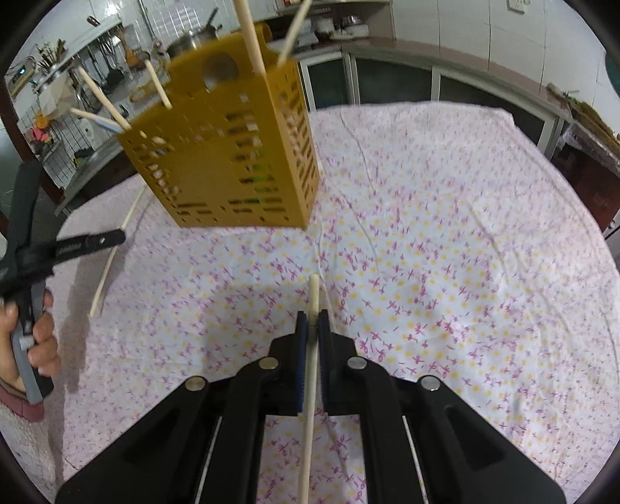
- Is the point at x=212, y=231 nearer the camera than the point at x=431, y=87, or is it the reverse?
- the point at x=212, y=231
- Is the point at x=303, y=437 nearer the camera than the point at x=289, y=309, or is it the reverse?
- the point at x=303, y=437
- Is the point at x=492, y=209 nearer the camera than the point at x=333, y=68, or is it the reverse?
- the point at x=492, y=209
